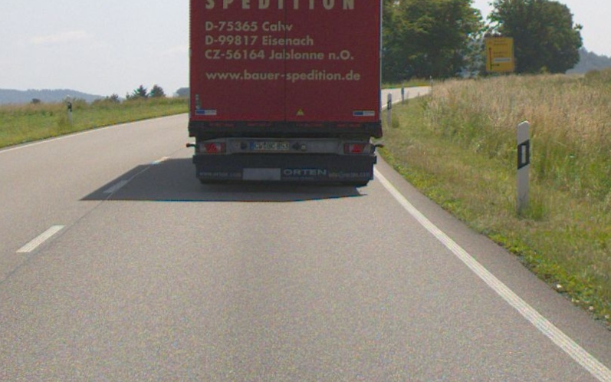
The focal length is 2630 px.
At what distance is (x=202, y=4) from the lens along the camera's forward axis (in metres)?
33.7

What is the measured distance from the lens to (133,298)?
1800 centimetres

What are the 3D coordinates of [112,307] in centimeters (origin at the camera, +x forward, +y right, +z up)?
(1728, -127, -76)

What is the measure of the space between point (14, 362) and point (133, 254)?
8.37 metres

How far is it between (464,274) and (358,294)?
7.44 ft

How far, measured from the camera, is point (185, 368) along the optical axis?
13.8 meters

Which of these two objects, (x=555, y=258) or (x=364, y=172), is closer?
(x=555, y=258)

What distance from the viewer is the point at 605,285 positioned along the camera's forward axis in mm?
19348

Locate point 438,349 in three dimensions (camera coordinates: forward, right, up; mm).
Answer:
(15012, 758, -893)

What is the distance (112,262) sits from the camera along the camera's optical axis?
21262 mm

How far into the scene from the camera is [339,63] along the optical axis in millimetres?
33831

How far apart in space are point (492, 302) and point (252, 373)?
188 inches

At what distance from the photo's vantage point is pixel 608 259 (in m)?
21.8

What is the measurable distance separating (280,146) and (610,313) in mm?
16623

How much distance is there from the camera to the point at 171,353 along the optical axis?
1463 cm

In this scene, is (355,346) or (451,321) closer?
(355,346)

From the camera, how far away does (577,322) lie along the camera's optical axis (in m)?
16.8

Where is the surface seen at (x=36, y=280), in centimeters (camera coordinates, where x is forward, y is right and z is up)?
(1946, -200, -66)

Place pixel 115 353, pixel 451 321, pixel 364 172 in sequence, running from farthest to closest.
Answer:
pixel 364 172 → pixel 451 321 → pixel 115 353

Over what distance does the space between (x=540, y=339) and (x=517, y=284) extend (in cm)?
406

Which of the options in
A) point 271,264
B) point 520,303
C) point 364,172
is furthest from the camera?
point 364,172

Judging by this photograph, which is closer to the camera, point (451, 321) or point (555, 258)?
point (451, 321)

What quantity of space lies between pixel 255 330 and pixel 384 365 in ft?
6.04
